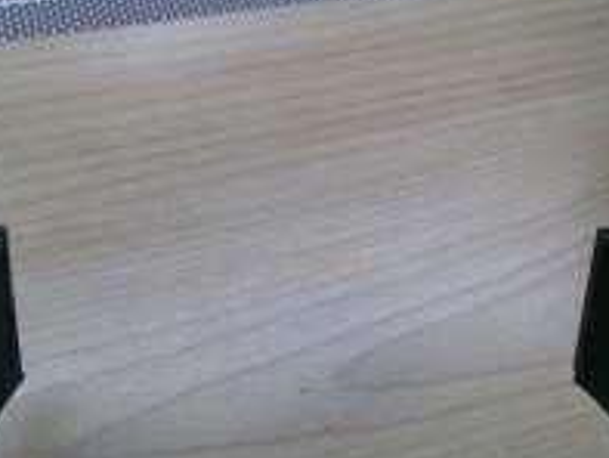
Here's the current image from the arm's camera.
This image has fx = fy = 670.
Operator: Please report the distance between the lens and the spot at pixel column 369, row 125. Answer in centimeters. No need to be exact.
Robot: Depth: 16 cm.
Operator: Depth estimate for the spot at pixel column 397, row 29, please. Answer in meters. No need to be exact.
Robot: 0.18 m.
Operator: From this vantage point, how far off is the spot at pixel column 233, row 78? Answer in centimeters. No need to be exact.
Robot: Depth: 16 cm.
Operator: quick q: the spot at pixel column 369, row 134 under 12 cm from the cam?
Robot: no
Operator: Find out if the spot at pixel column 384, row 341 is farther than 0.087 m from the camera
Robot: yes
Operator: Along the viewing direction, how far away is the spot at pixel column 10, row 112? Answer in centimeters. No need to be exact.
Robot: 14 cm, roughly.
